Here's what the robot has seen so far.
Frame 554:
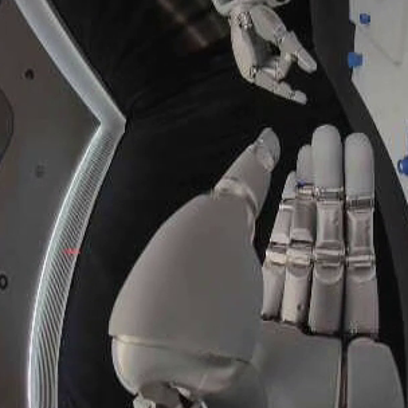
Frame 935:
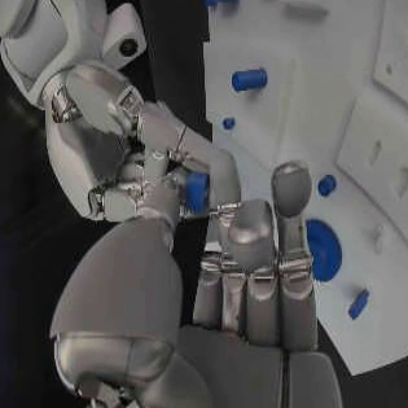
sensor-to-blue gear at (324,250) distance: 16 centimetres
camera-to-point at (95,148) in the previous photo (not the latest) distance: 137 centimetres
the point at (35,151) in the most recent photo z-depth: 88 centimetres
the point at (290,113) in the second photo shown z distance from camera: 17 centimetres
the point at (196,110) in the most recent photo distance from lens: 37 centimetres
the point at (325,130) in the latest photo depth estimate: 14 centimetres
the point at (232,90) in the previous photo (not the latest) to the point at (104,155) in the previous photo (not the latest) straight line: 109 centimetres
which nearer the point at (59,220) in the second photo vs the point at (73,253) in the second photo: the point at (73,253) in the second photo
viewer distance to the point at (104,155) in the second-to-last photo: 143 centimetres
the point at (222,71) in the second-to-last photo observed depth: 133 centimetres
